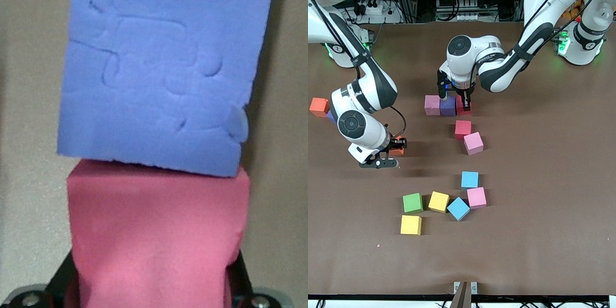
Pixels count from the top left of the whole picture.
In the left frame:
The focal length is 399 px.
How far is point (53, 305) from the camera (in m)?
0.122
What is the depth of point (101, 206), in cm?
12.3
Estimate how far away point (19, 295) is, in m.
0.120
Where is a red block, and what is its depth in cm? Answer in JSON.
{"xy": [157, 247], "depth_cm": 12.8}
